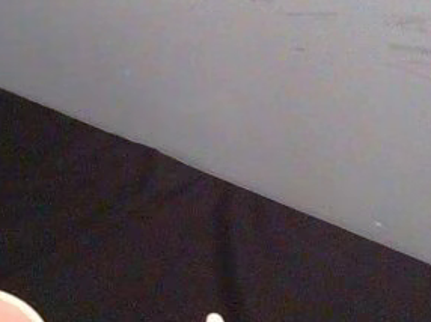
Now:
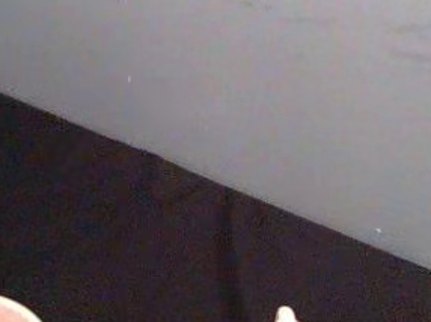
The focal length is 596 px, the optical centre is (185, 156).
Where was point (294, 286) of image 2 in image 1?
[291, 281]
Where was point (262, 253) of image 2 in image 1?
[261, 248]
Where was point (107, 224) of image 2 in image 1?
[105, 219]
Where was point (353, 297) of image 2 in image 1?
[352, 291]
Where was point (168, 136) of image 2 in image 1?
[166, 130]
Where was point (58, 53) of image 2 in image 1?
[56, 47]
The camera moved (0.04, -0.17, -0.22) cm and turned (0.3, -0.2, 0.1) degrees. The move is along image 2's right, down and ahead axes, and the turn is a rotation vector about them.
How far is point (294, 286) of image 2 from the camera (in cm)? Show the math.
Match in image 1: (291, 281)
Lens distortion: small
With the camera's turn undone = (291, 281) rotated by (-0.3, 0.2, -0.1) degrees = (293, 284)
Disparity in y = 284 − 286 = -2 px, too small to triangulate
Depth ≈ 43.8 cm
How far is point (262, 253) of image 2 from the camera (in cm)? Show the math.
Match in image 1: (261, 248)
Lens distortion: small
With the camera's turn undone = (261, 248) rotated by (-0.3, 0.2, -0.1) degrees = (263, 251)
Disparity in y = 251 − 253 = -2 px, too small to triangulate
Depth ≈ 47.3 cm
